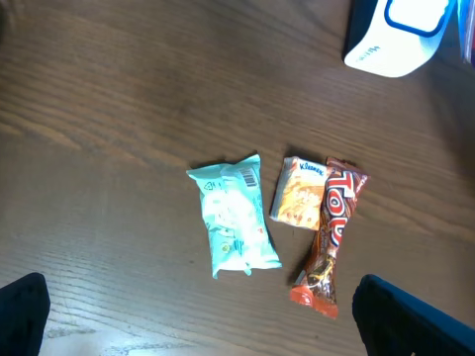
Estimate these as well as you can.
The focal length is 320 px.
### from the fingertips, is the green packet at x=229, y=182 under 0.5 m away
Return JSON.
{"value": true}

